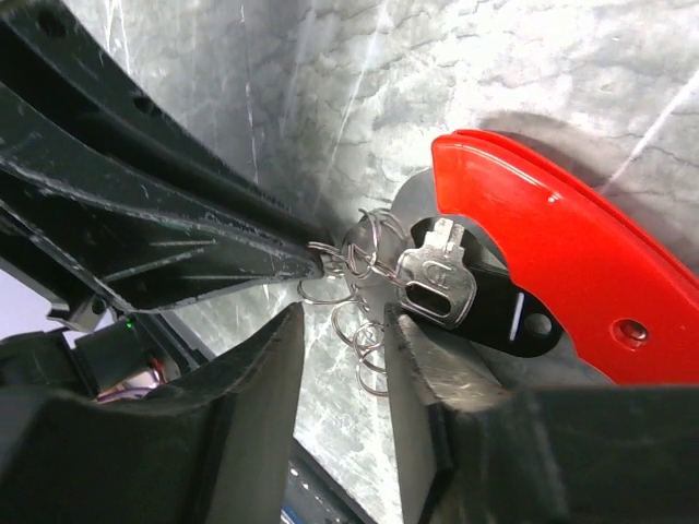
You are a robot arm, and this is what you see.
Taking the red clip as the reference, is the silver key farther or closer from the camera's point of view?
Farther.
To place the silver key at the red clip, which direction across the image would it travel, left or right?
Right.
Is the silver key too wide for the robot's fingers, which open to 0.4 inches? (yes/no)
Yes.
